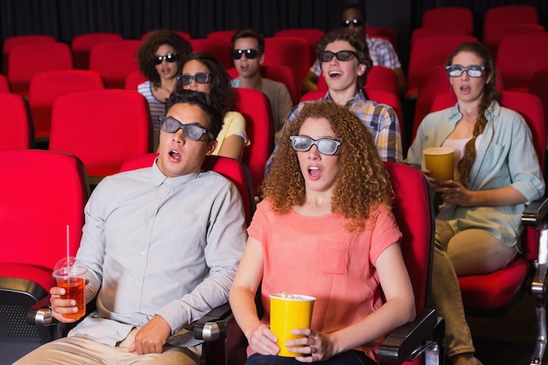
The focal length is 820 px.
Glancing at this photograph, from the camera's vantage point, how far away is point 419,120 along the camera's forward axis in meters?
3.86

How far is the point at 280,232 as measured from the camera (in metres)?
2.13

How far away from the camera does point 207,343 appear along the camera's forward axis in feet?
7.29

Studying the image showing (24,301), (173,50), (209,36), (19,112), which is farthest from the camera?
(209,36)

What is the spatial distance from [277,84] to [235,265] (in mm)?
2232

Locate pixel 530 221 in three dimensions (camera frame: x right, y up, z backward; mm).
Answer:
(831, -127, -2646)

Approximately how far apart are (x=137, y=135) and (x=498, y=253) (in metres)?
1.61

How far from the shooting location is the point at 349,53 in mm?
3381

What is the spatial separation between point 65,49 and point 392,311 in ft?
16.2

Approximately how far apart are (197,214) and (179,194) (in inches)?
3.8

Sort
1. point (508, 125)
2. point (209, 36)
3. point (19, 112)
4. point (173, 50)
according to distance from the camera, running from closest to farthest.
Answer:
point (508, 125) < point (19, 112) < point (173, 50) < point (209, 36)

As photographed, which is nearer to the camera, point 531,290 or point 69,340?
point 69,340

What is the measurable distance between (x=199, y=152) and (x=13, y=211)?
641 mm

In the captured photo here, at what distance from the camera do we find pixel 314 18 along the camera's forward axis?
8.00m

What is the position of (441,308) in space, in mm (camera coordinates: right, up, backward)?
(513, -385, -2502)

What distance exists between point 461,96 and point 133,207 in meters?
1.39

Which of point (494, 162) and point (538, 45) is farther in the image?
point (538, 45)

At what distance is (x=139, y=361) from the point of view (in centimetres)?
210

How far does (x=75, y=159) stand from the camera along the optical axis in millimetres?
2518

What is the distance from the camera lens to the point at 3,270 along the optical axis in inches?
94.4

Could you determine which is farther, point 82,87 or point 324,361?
point 82,87

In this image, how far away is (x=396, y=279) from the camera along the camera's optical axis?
79.1 inches

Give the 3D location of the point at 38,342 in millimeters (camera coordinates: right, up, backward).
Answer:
(-683, -466, -2379)
